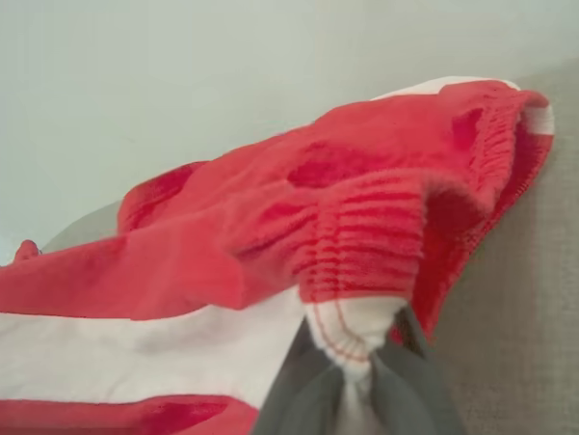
Query: Which has the larger depth value, the surface at (96, 178) or the surface at (149, 120)?
Result: the surface at (96, 178)
Query: If I'm looking through this camera, how far away is the surface at (155, 124)?
Result: 71.2 centimetres
Query: Say how far the surface at (96, 178) is from the surface at (149, 120).
Result: 21.3 centimetres
Query: Measured from the camera, is the surface at (397, 2) farther than the surface at (30, 60)? Reply YES or NO.
Result: NO
Query: In terms of distance from the camera, does the surface at (186, 92) exceed the surface at (486, 285)? Reply YES or NO.
Result: YES
